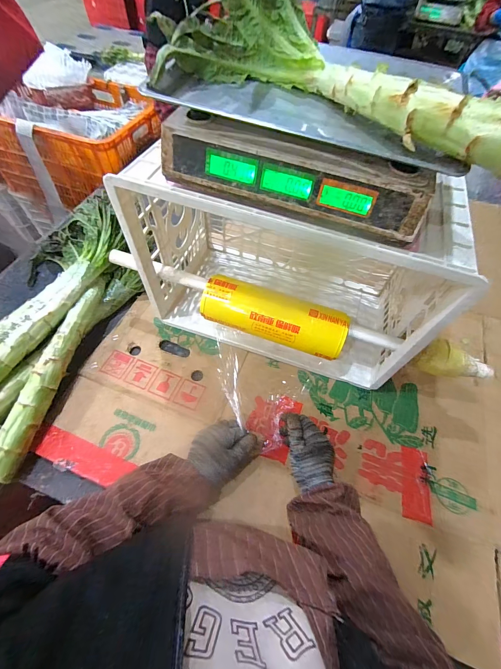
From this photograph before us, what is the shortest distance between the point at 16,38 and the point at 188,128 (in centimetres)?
73.6

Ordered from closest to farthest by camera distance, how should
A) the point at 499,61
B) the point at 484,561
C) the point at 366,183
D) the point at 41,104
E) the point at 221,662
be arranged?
1. the point at 221,662
2. the point at 366,183
3. the point at 484,561
4. the point at 41,104
5. the point at 499,61

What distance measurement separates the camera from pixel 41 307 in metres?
0.57

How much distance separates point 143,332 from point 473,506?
691mm

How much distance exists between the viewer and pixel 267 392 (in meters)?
0.60

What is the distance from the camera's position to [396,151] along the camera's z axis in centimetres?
30.0

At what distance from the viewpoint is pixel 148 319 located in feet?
2.20

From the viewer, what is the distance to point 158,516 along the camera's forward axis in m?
0.40

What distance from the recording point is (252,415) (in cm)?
57.6

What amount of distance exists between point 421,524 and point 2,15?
4.289 feet

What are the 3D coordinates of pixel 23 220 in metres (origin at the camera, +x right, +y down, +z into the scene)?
(-0.968, -0.488, 1.262)

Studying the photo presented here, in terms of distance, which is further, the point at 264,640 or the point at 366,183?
the point at 366,183

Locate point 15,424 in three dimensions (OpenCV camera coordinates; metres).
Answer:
(-0.381, 0.144, 0.490)

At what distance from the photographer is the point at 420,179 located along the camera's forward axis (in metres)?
0.30

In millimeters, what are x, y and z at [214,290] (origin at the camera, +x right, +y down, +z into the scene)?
(-66, -82, 546)

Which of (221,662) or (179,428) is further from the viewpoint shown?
(179,428)

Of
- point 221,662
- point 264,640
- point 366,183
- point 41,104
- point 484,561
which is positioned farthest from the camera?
point 41,104

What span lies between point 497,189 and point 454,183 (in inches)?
50.76

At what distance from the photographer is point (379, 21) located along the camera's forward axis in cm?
172.1

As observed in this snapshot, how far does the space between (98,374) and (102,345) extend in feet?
0.23

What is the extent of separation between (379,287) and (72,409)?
0.69 m

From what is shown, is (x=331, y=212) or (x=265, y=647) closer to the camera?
(x=265, y=647)

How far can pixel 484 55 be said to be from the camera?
5.862ft
